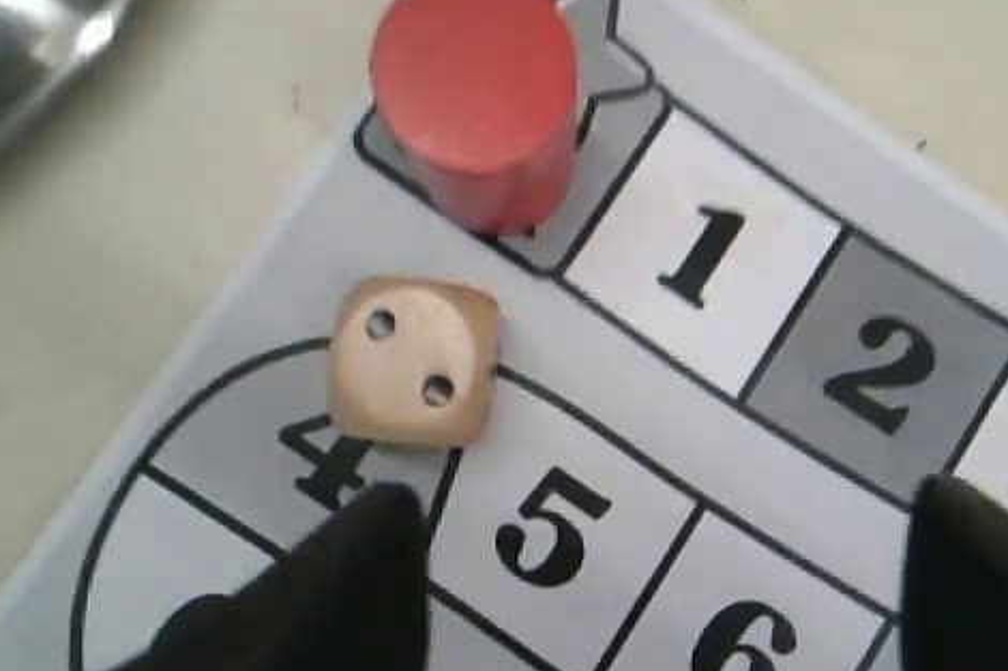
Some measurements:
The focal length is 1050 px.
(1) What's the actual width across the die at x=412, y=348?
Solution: Approx. 3.0 centimetres.
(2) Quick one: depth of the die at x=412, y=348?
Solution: Approx. 19.4 centimetres.
